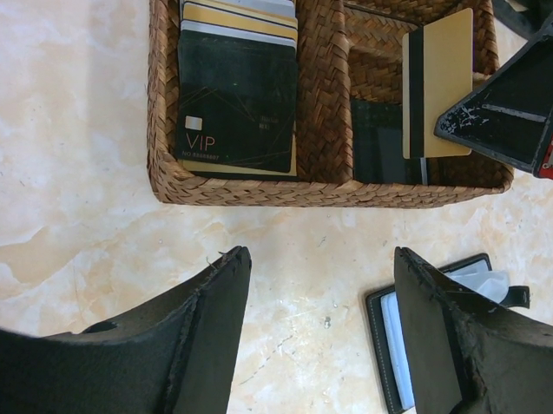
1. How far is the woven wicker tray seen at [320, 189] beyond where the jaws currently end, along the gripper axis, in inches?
2.8 inches
